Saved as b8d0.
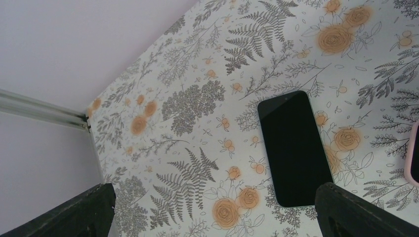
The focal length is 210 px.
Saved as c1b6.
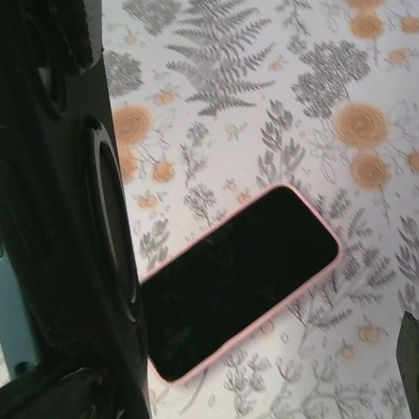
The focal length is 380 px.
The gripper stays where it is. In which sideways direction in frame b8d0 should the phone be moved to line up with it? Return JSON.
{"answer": "left"}

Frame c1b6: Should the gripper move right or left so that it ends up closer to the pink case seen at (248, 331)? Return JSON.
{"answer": "left"}

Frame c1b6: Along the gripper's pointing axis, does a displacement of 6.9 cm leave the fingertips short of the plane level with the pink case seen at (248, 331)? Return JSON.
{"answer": true}

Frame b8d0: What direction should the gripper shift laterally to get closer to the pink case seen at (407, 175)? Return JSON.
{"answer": "right"}

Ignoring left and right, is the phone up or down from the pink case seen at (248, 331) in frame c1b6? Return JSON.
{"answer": "up"}

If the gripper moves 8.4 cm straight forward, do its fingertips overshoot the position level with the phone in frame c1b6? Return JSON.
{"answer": false}

